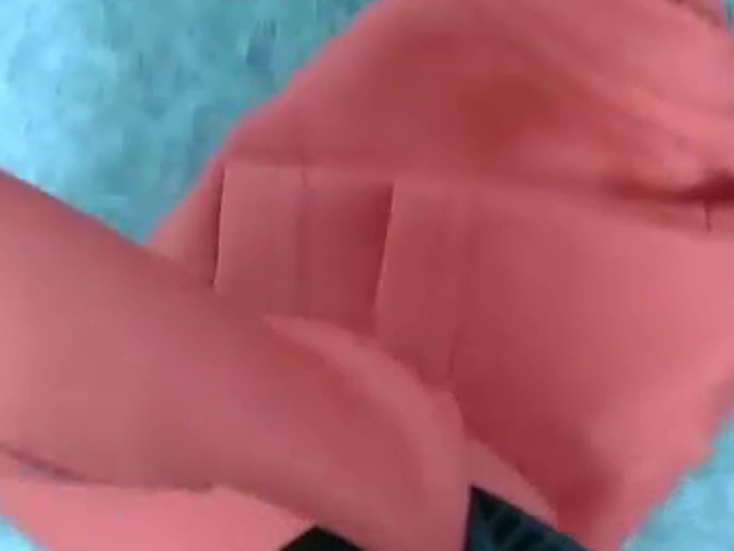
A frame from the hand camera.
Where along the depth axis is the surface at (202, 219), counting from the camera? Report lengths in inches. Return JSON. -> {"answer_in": 7.9}
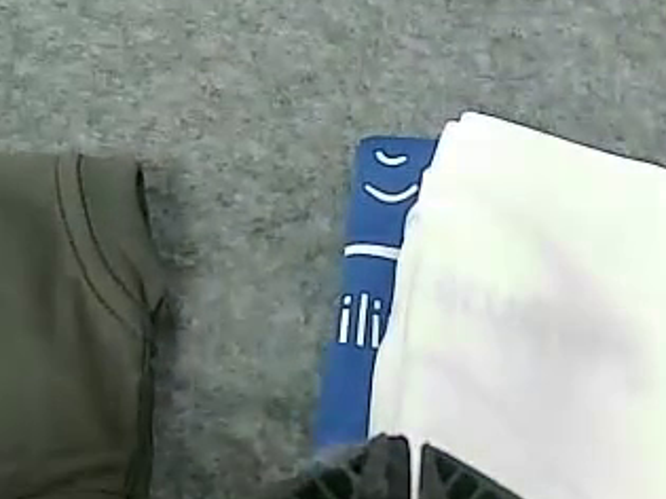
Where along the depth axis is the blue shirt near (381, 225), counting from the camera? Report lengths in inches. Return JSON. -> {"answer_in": 13.9}
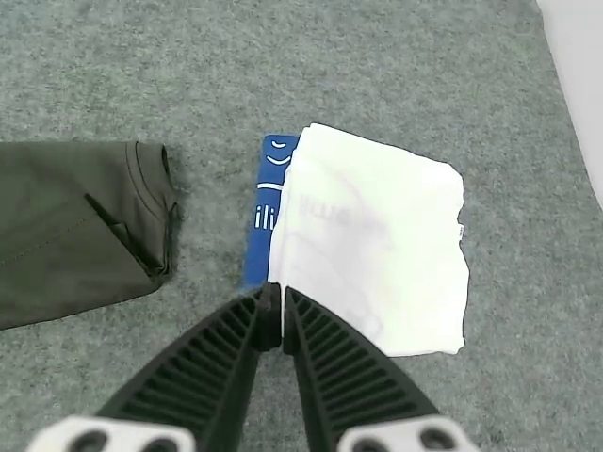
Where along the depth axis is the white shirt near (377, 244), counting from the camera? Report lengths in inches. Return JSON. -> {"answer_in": 12.4}
